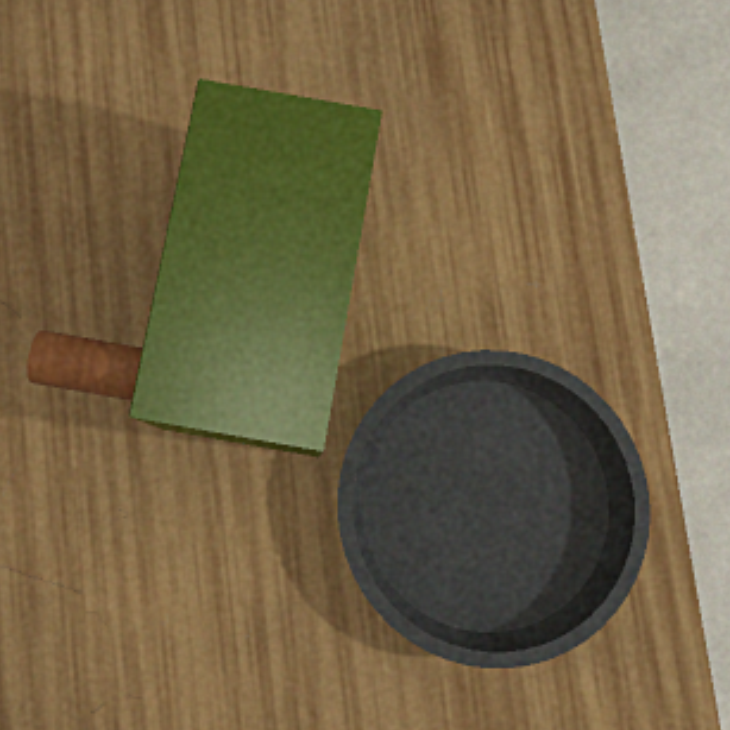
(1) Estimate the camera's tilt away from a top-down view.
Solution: 9°
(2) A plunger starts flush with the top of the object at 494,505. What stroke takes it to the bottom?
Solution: 0.013 meters
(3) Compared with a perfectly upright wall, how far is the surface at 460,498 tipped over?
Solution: 90°
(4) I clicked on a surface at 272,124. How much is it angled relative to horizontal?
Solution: 0°
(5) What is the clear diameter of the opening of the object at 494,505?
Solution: 0.092 meters
